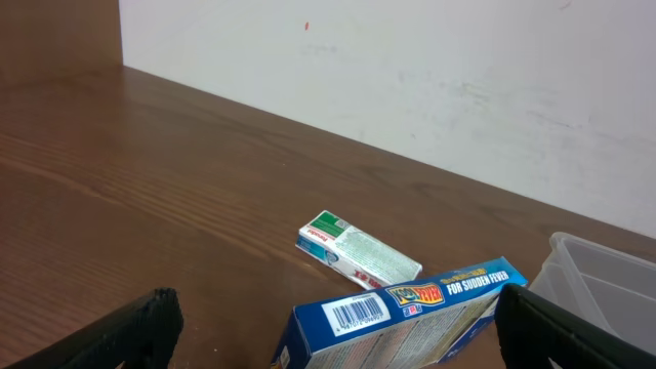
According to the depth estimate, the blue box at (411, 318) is eighteen centimetres from the camera.
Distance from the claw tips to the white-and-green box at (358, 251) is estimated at twenty-four centimetres.
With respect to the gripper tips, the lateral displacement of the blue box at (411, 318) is four centimetres right.
